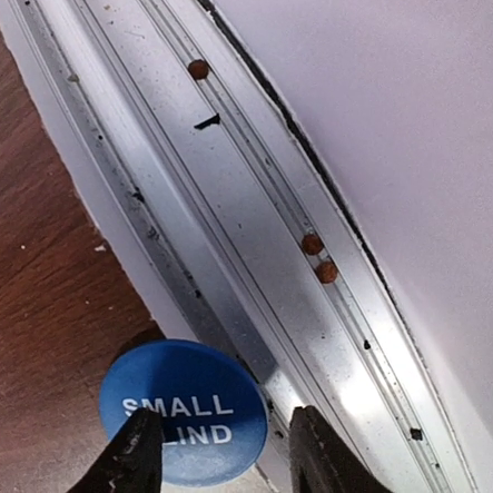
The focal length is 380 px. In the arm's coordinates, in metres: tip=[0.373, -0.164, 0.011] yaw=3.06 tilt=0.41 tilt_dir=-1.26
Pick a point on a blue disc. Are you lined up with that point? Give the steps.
Blue disc: pixel (208, 401)
Going straight down, the gripper lands at: (225, 426)
Offset right in the picture ≈ -0.003 m
Offset up in the picture ≈ 0.012 m
Picture right, in the arm's axes = (cos(yaw), sin(yaw)) = (cos(3.06), sin(3.06)) = (-0.997, 0.082)
Picture up, in the arm's axes = (-sin(yaw), cos(yaw)) = (-0.082, -0.997)
Move = offset right × picture right + offset up × picture up = -0.003 × (-0.997, 0.082) + 0.012 × (-0.082, -0.997) = (0.002, -0.012) m
New position = tip + move = (0.373, -0.164) + (0.002, -0.012) = (0.375, -0.176) m
Distance to move = √(0.002² + (-0.012)²) = 0.012 m
Lined up (within 0.02 m)? 0.012 < 0.02, so yes
